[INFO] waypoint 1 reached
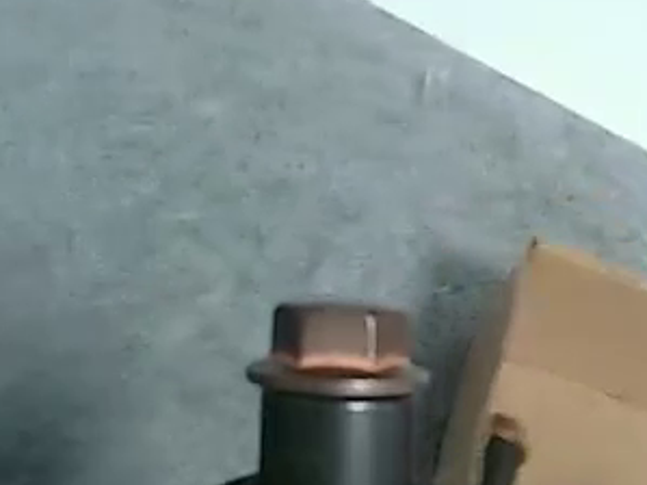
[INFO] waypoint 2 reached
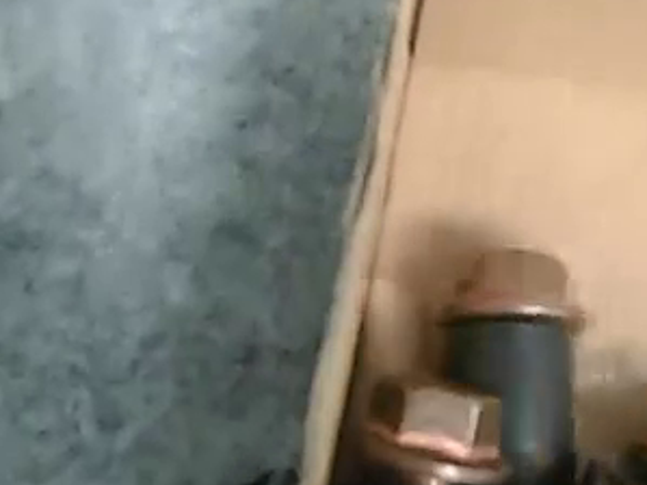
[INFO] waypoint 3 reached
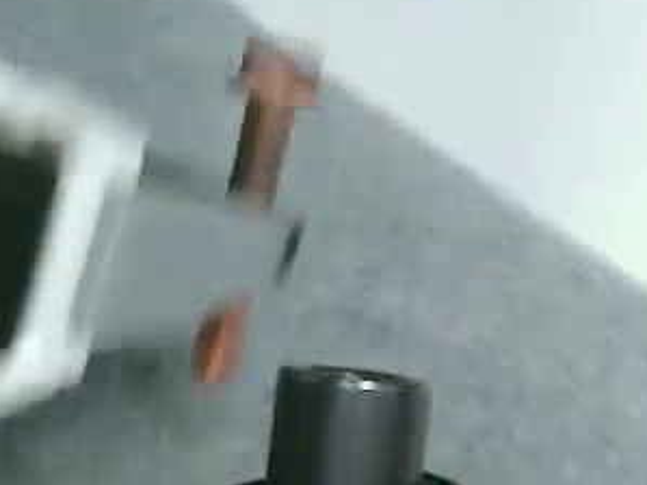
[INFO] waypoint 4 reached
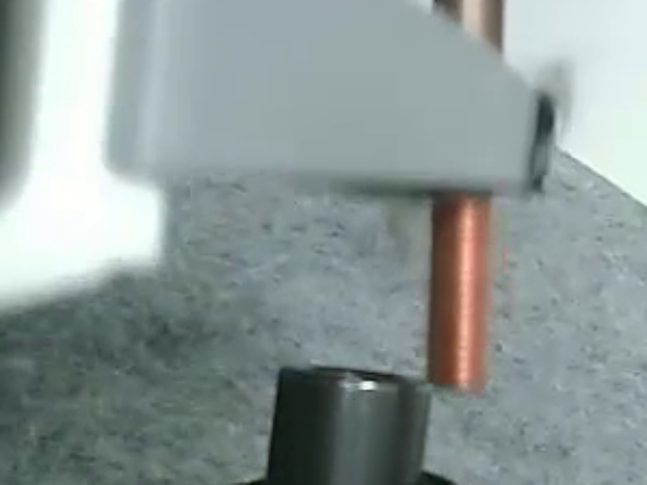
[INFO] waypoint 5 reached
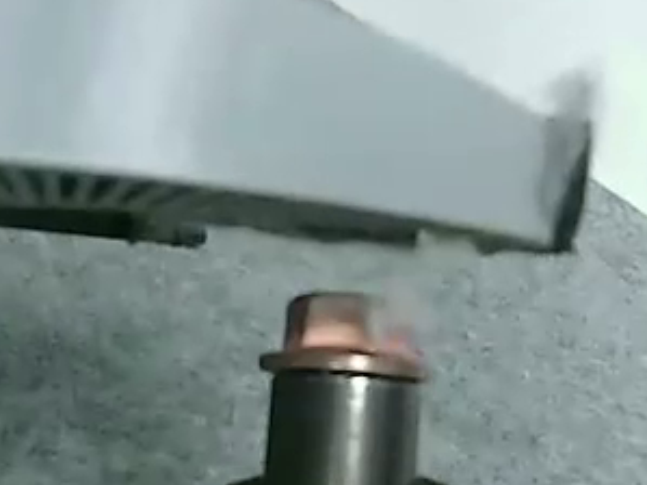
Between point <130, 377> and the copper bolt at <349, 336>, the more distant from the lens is point <130, 377>.
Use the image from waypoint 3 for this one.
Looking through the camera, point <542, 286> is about 47.2 cm away.
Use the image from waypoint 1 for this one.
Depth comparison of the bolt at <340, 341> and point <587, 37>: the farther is point <587, 37>.
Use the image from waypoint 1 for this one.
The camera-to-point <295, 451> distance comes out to 11.2 cm.
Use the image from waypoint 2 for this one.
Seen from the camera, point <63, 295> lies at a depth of 14.4 cm.
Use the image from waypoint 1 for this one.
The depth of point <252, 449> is 27.5 cm.
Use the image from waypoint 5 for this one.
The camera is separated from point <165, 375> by 29.8 cm.
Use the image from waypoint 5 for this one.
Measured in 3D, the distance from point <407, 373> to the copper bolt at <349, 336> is 0.9 cm.
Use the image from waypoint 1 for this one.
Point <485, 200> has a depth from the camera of 37.7 cm.
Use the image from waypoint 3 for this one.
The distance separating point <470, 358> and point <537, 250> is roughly 13.0 cm.
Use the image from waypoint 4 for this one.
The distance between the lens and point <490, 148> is 10.4 cm.
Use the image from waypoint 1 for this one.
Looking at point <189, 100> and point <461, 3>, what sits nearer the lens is point <189, 100>.
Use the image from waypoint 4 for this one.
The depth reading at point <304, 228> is 39.0 cm.
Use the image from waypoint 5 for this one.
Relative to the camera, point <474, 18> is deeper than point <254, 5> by 45.9 cm.
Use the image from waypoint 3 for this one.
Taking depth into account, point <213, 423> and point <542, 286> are 21.5 cm apart.
